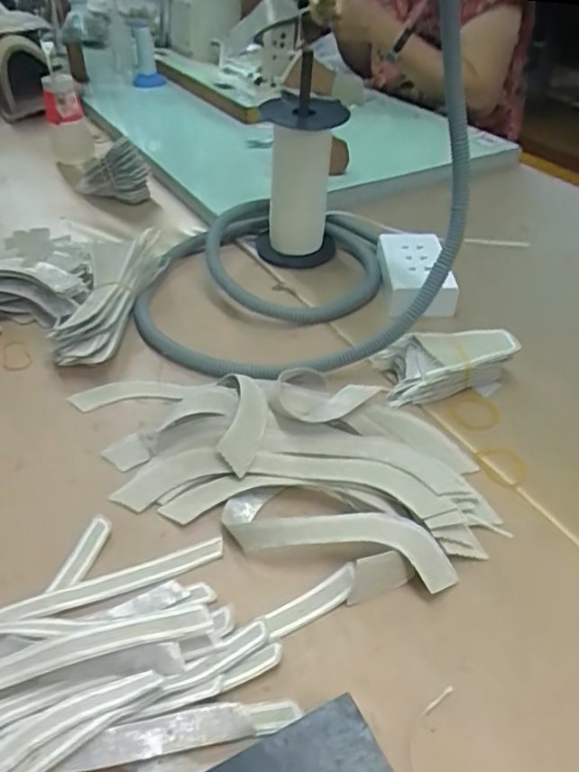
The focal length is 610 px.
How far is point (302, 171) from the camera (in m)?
0.662
